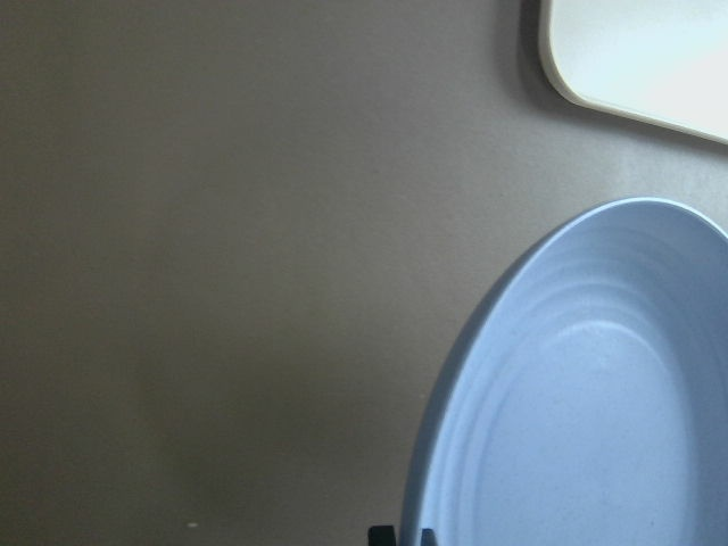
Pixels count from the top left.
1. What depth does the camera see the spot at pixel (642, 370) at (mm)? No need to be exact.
~209 millimetres
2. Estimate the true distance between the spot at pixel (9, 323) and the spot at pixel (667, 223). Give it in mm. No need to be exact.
~233 millimetres
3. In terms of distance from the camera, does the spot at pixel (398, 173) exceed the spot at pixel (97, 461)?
yes
